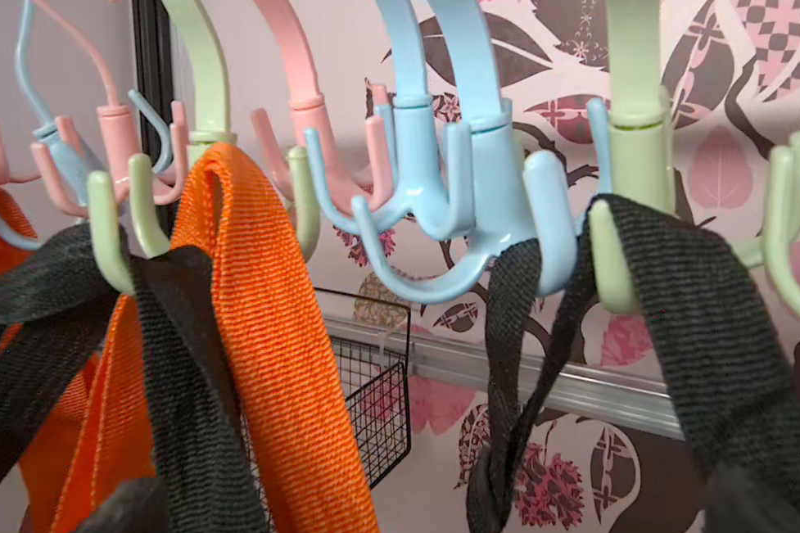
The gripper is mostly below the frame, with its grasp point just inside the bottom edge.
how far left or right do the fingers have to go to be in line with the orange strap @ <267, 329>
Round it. Left: 0.05 m
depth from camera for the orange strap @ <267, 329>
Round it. 0.15 m
